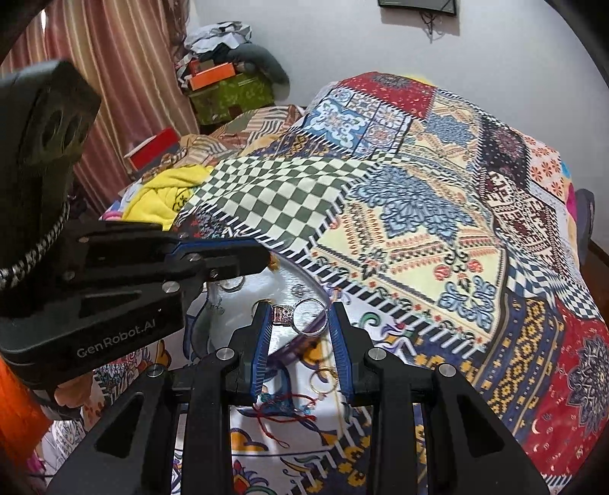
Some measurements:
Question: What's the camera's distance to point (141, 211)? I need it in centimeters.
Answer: 40.0

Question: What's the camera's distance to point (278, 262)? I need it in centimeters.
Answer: 18.3

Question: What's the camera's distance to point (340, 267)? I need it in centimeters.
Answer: 19.3

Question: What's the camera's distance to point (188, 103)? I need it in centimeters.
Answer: 134.3

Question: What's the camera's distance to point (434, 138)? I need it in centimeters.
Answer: 39.9

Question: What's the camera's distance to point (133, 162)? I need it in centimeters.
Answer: 86.4

